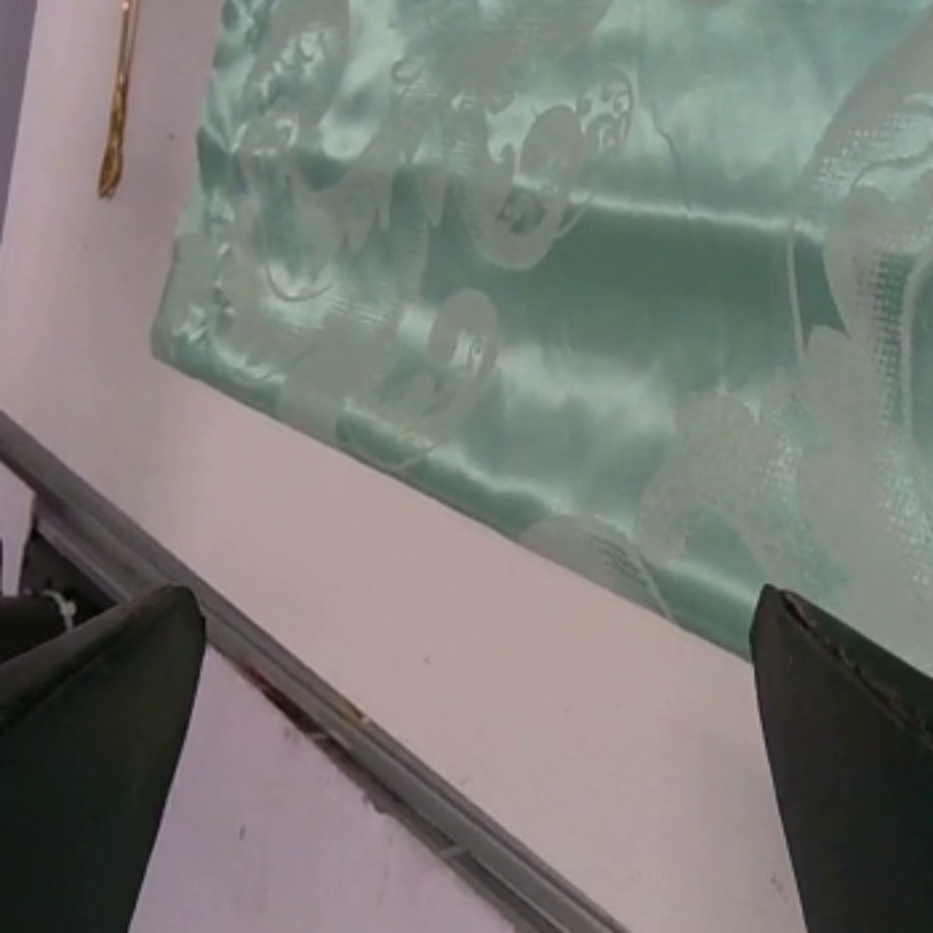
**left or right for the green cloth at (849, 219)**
right

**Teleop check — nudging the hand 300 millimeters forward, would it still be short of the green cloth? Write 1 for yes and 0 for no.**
0

